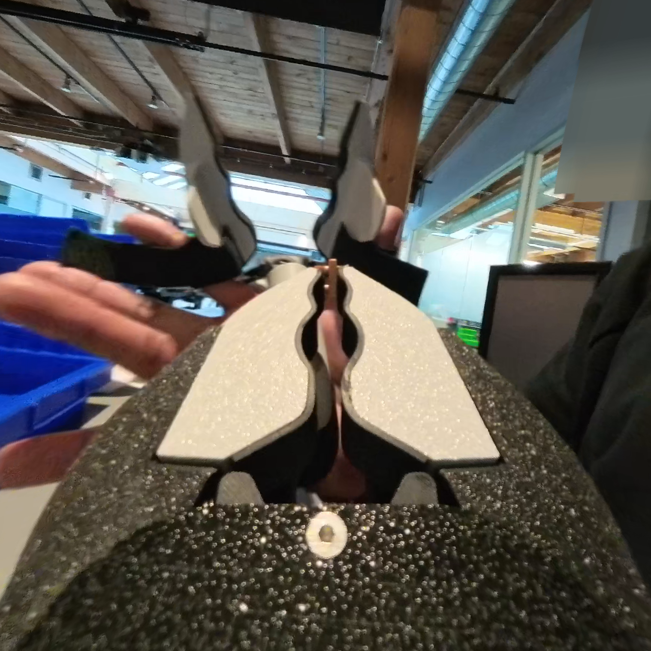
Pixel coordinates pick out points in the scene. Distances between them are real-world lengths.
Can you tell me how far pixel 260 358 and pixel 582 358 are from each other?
1.026 feet

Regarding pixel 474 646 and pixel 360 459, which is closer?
pixel 474 646

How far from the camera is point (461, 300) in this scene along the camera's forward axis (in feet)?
12.359

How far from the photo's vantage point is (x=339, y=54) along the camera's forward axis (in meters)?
3.389

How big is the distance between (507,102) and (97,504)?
4030 millimetres

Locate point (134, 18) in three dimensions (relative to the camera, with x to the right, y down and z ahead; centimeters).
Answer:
(-179.9, -290.5, 306.9)

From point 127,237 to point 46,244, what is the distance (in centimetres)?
16.4

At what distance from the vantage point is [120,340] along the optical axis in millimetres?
139

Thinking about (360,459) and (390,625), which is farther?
(360,459)

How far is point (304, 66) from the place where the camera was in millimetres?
3671

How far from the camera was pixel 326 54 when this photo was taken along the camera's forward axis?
11.200 ft

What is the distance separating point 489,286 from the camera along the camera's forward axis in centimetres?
82.3

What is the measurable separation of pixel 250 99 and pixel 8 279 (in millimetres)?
5467

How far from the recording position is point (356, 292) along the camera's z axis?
0.109 m

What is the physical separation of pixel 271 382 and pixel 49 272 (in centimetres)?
11.3

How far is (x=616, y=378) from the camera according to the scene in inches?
9.67

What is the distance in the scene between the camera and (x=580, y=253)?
2559mm

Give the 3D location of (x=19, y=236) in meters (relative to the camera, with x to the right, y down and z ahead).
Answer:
(-0.475, -0.141, 0.538)

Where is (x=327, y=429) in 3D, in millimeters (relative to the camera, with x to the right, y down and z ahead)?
(1, 46, 159)

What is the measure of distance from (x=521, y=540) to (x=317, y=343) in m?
0.070

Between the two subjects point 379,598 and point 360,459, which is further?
point 360,459
